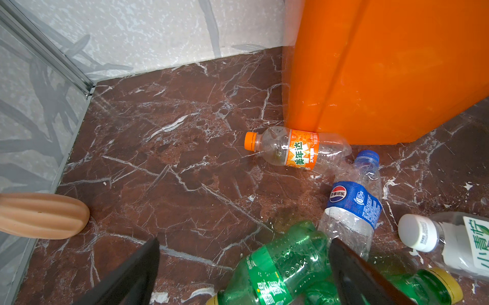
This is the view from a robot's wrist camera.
Operator: To widen the gap between the yellow cap near column 445, row 278 and the green bottle near column 274, row 274, which way in the picture should the yellow cap near column 445, row 278 be slid, left or right?
Options: left | right
Robot: right
Operator: In Hebrew reading order, which of the yellow cap near column 445, row 278 or the orange-label bottle near column 304, row 140 would be read last?
Options: the orange-label bottle | the yellow cap
Robot: the orange-label bottle
Operator: If the robot grabbed the green bottle near column 274, row 274 when it meant to grab the blue label near column 350, row 197, did it err to the right or left?
Options: right | left
Robot: left
Operator: Which has less clearance from the photo's bottom edge, the orange-label bottle near column 304, row 140 or the blue label near column 350, row 197?
Options: the blue label | the orange-label bottle
Robot: the blue label
Operator: From the wrist camera's view, if the gripper slides right, is it moving toward or away from the orange-label bottle near column 304, row 140?
Options: away from | toward
Robot: toward
Operator: If this photo were rotated 180 degrees, which would then sit nearer the top edge, the orange-label bottle near column 304, row 140 or the blue label near column 350, row 197?
Options: the blue label | the orange-label bottle
Robot: the blue label
